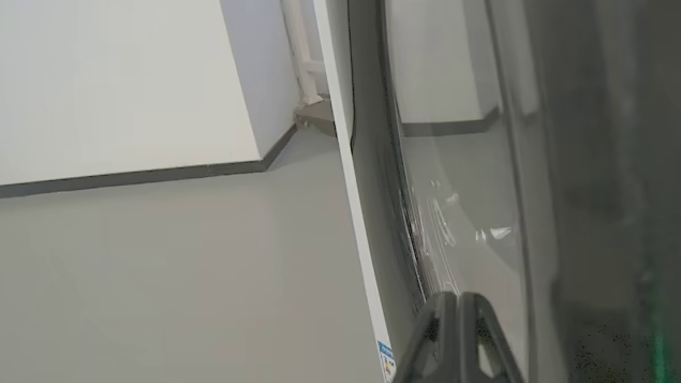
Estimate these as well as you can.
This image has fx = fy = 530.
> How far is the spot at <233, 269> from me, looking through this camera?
about 117.3 cm
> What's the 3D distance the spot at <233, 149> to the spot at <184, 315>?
about 78.1 cm
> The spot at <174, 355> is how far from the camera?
about 92.5 cm
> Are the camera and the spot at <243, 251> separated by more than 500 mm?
yes
